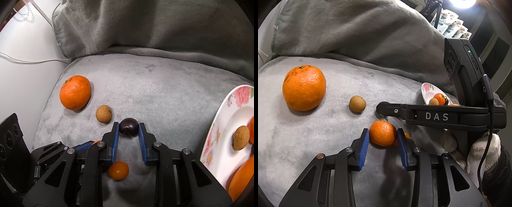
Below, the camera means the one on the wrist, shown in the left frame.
[INFO] the kumquat @ (118, 170) z distance from camera: 0.091 m.
[INFO] the large orange @ (75, 92)/the grey blanket @ (166, 98) closer to camera: The grey blanket.
[INFO] measured depth of the brown longan @ (104, 114): 0.136 m.
[INFO] the dark cherry @ (128, 127) distance to camera: 0.116 m.
[INFO] farther object (the spot at pixel (62, 131) | the spot at pixel (119, 21)): The spot at pixel (62, 131).
